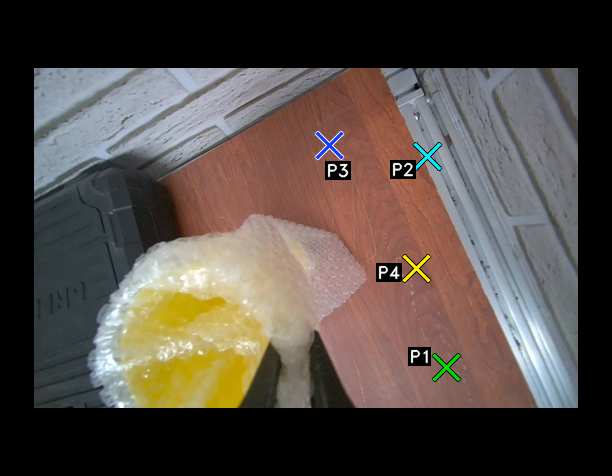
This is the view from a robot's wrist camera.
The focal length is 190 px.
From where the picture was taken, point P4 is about 0.232 m away.
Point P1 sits 0.225 m from the camera.
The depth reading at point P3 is 0.251 m.
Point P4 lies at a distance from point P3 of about 0.181 m.
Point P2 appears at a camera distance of 0.251 m.
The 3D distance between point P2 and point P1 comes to 0.245 m.
